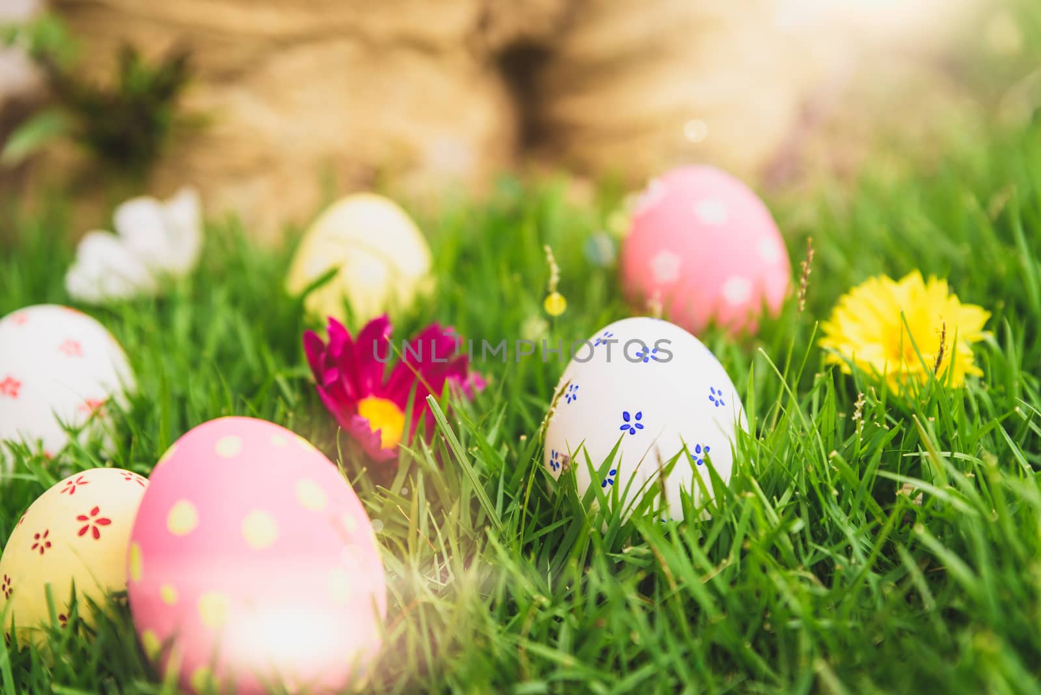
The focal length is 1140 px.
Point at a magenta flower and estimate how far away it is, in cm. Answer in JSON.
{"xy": [381, 392], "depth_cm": 27.5}
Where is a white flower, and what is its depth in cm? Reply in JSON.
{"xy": [138, 248], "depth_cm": 36.0}
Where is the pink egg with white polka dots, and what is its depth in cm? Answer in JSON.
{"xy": [705, 252], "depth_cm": 31.6}
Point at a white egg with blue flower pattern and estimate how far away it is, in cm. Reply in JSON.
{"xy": [643, 415], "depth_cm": 24.3}
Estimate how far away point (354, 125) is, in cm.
44.7
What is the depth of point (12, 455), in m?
0.272
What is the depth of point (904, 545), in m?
0.239
